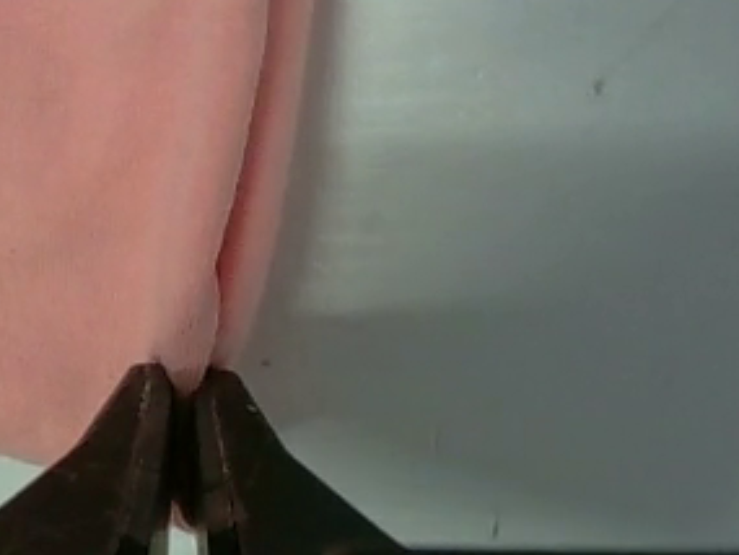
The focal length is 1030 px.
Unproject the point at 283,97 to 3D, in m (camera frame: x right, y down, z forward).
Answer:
(-0.012, -0.025, 0.140)

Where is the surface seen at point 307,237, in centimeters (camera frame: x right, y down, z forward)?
(-0.9, -0.6, 15.2)

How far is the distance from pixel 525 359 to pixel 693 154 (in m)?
0.036

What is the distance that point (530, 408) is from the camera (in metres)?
0.156

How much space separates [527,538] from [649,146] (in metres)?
0.062

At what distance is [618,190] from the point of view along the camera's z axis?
14.4cm

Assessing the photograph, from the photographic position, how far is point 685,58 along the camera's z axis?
0.449 feet

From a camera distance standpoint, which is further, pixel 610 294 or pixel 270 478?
pixel 610 294

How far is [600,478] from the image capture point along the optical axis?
15.8cm

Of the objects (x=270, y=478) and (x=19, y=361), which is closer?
(x=270, y=478)

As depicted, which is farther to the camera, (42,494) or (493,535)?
(493,535)

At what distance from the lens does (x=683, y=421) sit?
0.154 meters

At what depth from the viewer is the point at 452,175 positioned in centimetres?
14.6

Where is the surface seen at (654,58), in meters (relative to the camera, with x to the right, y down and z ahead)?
(0.036, -0.028, 0.137)

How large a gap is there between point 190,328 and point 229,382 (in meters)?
0.011

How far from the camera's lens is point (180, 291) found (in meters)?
0.140

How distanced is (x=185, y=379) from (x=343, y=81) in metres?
0.047

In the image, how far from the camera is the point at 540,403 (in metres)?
0.156

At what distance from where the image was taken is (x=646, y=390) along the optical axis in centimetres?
15.3

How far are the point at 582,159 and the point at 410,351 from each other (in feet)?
0.122
